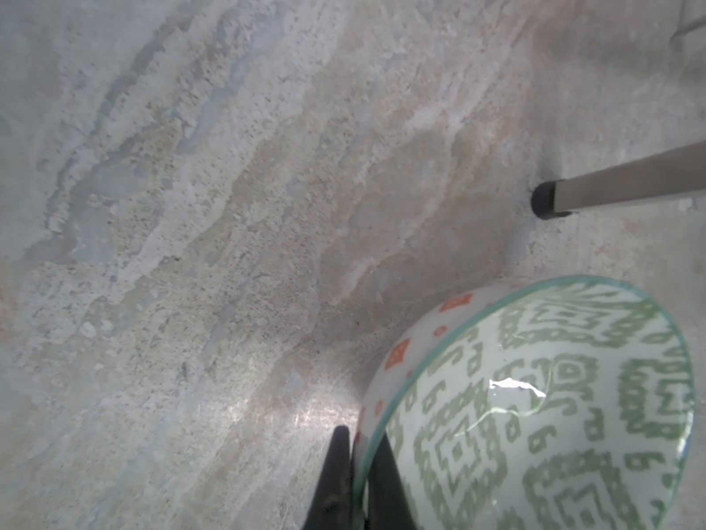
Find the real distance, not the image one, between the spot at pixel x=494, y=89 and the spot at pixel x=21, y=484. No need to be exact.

Around 10 inches

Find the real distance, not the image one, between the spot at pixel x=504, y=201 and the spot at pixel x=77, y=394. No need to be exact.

Around 8 inches

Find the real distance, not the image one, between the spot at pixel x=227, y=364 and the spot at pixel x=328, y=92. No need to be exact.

Around 5 inches

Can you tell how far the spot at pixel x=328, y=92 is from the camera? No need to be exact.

Around 5 inches

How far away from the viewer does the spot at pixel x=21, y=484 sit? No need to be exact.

Around 5 inches

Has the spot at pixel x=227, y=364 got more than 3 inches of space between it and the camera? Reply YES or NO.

YES

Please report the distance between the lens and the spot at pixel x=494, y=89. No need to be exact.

Around 5 inches

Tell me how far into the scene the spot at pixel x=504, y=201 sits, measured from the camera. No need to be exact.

Around 5 inches

